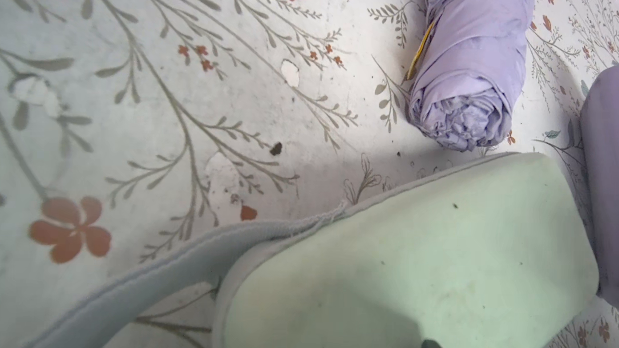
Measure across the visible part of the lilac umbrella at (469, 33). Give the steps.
Real size ~ 4.5 cm
Endpoints: (432, 30), (525, 40)
Size in pixels = sqrt((525 - 432)**2 + (40 - 30)**2) = 94 px
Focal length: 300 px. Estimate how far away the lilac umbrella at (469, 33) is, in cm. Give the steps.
Distance from the camera = focal length * real size / size in pixels = 300 * 4.5 / 94 = 14.4 cm
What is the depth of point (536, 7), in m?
0.254
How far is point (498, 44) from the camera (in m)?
0.134
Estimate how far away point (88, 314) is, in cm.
7.9
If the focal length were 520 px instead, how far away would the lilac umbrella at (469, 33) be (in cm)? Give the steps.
Distance from the camera = focal length * real size / size in pixels = 520 * 4.5 / 94 = 24.9 cm
